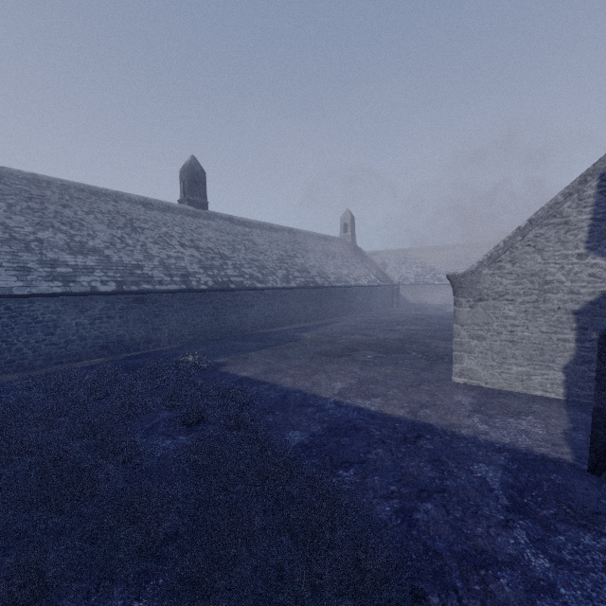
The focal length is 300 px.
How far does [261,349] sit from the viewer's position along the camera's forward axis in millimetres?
14273

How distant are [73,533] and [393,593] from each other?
333 cm

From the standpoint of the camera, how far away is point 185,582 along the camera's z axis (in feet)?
9.31

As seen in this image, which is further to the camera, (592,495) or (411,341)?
(411,341)

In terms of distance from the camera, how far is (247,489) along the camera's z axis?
411 centimetres

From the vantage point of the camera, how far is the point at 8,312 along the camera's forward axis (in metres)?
10.7

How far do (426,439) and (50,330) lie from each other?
533 inches

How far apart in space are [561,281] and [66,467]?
1091 cm

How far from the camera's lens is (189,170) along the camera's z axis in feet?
75.8

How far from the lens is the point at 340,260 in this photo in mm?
32938

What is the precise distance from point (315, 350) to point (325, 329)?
6373mm

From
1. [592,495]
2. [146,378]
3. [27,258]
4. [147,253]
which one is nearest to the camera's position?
[592,495]

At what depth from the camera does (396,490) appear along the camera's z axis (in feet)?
14.6

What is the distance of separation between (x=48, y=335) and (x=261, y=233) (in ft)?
60.5

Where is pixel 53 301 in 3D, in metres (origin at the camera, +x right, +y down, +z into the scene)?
(-9.66, -0.05, 11.73)

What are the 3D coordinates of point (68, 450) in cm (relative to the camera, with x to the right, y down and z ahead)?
(-385, 242, 498)

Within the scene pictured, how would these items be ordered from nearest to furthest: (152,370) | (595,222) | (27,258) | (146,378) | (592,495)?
(592,495) → (595,222) → (146,378) → (152,370) → (27,258)

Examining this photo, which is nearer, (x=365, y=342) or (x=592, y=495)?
(x=592, y=495)

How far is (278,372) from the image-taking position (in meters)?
10.5

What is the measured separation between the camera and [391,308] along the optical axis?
3709cm

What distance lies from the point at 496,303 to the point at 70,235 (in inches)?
692

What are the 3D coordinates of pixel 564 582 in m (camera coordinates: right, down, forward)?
(2.64, 2.82, 3.06)

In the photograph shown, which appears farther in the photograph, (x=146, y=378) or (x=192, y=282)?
(x=192, y=282)
